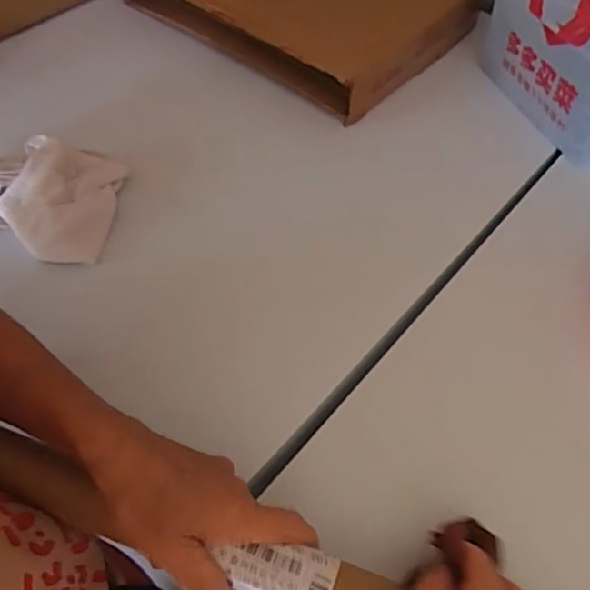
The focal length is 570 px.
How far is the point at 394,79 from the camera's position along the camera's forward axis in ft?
2.137

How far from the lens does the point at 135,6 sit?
742 millimetres

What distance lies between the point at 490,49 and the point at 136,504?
70.5 centimetres

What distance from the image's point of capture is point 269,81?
0.662 meters

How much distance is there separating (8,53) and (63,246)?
0.353 meters

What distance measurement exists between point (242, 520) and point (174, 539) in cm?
3.9

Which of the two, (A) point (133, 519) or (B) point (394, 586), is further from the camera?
(B) point (394, 586)

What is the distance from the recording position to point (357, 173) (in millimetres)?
669

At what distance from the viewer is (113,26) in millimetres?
743

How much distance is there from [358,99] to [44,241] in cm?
34.9

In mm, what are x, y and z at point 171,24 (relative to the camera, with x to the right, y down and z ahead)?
(-154, -338, 721)

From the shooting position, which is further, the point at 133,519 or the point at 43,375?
the point at 43,375

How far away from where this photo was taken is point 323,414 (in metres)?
0.431

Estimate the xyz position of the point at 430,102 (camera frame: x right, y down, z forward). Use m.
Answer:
(0.161, -0.228, 0.677)

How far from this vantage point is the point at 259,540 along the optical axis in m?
0.320

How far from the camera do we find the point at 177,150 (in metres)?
0.660

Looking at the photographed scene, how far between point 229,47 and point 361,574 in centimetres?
59.8

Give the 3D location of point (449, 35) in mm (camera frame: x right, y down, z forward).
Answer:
(188, -313, 691)

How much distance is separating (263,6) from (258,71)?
0.088m

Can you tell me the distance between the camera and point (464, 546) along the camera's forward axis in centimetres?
32.3
